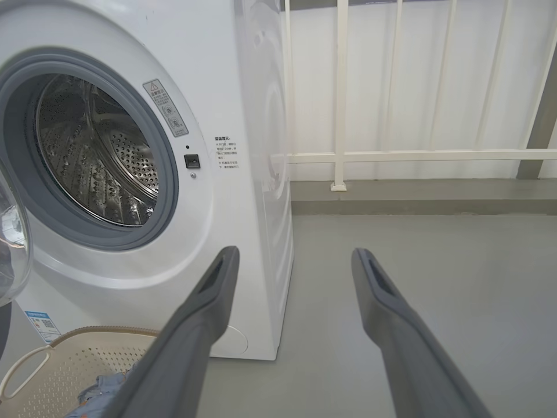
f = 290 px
<question>What's the distance to the white railing located at x=437, y=155 from the camera position in cm?</question>
<answer>116</answer>
<question>please estimate depth for pixel x=523, y=286
I need it in cm.</question>
<answer>77</answer>
<question>From the camera, how far is pixel x=195, y=116 in cm?</question>
<answer>39</answer>
<question>Compute the depth of the low grey kerb located at x=466, y=201 in camera coordinates. I need it in cm.</question>
<answer>112</answer>
<question>Check whether the distance from the camera to the machine located at x=241, y=87 is below 80cm. Reply YES or NO.</question>
<answer>YES</answer>
